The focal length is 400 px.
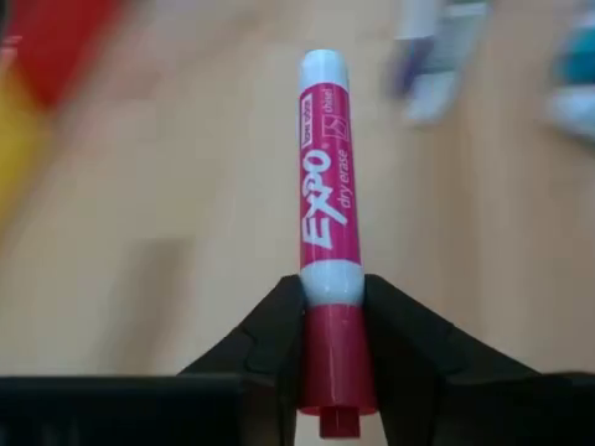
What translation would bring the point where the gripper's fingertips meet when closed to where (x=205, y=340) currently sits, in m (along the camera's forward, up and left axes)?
(0.060, -0.030, 0.049)

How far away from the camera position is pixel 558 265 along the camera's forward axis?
158 millimetres

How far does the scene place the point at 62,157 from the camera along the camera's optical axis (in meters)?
0.248

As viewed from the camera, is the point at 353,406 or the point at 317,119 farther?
the point at 317,119

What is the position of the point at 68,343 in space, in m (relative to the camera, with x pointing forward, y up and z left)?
(0.181, -0.055, 0.104)

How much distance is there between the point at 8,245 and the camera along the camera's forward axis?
0.218 meters

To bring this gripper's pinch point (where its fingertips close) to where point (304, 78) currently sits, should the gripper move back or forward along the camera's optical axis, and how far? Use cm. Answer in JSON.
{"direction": "forward", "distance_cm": 2.4}

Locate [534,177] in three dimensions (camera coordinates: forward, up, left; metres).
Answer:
(0.180, 0.020, -0.107)

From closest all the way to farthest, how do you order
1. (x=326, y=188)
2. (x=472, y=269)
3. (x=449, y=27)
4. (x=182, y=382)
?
(x=182, y=382) < (x=326, y=188) < (x=472, y=269) < (x=449, y=27)

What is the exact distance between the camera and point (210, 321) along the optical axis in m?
0.174

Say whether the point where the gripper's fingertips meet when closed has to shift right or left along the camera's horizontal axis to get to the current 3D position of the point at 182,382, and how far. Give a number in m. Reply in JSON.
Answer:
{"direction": "left", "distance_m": 0.020}

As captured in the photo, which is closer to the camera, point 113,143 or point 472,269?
point 472,269

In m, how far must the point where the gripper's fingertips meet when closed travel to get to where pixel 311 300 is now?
0.019

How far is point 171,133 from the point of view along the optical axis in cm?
24.1

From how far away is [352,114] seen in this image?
8.68 inches

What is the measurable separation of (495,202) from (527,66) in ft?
0.301

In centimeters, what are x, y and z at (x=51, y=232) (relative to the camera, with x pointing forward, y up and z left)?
(21.8, -0.5, 13.5)

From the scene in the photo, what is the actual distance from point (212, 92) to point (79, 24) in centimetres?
12.5

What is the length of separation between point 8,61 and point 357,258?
0.816ft

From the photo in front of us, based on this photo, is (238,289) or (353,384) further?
(238,289)

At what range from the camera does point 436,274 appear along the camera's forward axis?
16.6 cm

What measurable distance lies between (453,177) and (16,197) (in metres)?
0.245

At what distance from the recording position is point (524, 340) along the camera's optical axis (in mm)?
147

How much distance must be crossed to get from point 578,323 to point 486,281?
0.111ft

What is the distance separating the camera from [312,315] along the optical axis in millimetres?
90

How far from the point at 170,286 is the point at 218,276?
24 millimetres

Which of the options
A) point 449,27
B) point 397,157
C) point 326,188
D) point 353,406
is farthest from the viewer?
point 449,27
